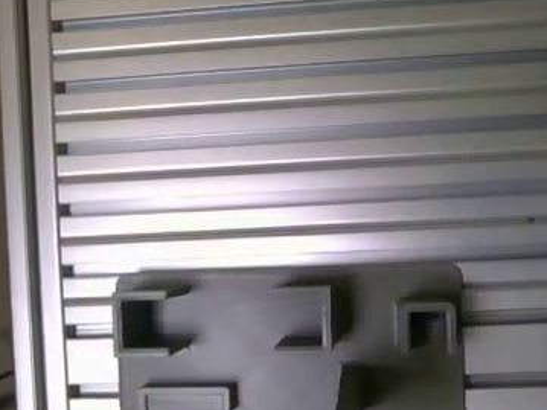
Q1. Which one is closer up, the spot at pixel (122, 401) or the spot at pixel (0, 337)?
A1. The spot at pixel (122, 401)

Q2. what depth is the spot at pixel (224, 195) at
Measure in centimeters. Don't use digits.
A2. Thirty-nine centimetres

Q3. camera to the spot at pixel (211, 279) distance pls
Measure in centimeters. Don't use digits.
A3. Thirty-eight centimetres

